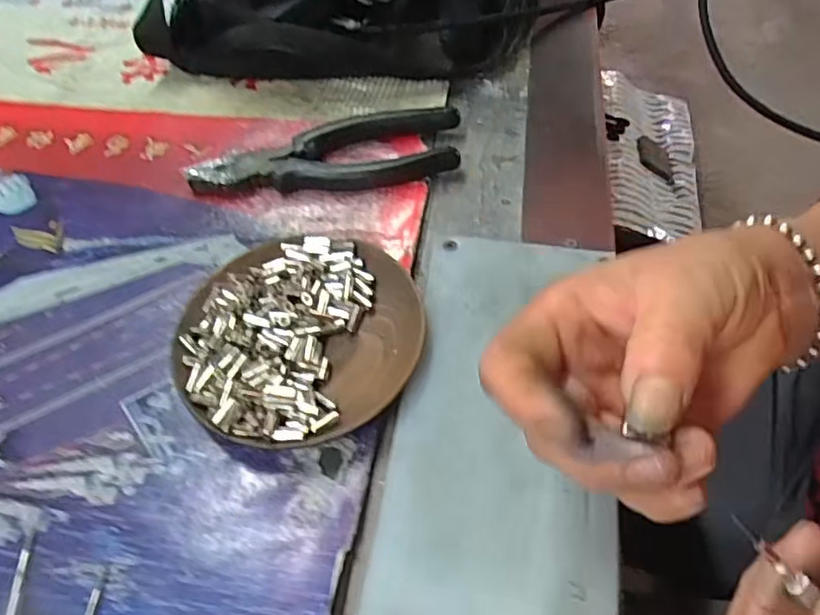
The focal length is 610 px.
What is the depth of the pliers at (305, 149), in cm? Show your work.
Opposite edges: (185, 169), (459, 124)
Physical span parallel to the image plane ≈ 16.9 cm
Span in the image = √((459 − 185)² + (169 − 124)²) = 278 px
Distance from the camera = focal length × physical span / span in the image = 610 × 16.9 / 278 = 37.1 cm
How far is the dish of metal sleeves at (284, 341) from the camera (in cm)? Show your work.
Opposite edges: (173, 339), (425, 338)
Physical span parallel to the image plane ≈ 12.2 cm
Span in the image = √((425 − 173)² + (339 − 338)²) = 252 px
Distance from the camera = focal length × physical span / span in the image = 610 × 12.2 / 252 = 29.5 cm
